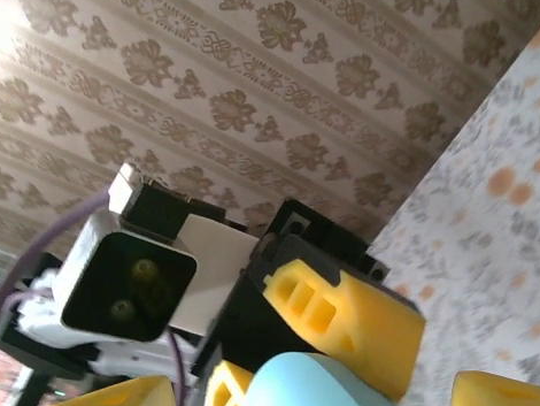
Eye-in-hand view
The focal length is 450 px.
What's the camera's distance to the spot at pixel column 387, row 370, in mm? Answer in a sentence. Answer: Looking through the camera, the spot at pixel column 387, row 370 is about 121 mm away.
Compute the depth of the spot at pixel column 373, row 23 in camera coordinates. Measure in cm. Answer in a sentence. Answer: The camera is separated from the spot at pixel column 373, row 23 by 64.4 cm.
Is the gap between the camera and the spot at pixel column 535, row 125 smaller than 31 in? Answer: Yes
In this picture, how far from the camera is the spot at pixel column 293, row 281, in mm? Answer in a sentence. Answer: Looking through the camera, the spot at pixel column 293, row 281 is about 160 mm away.
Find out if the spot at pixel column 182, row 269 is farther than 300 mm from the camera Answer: No
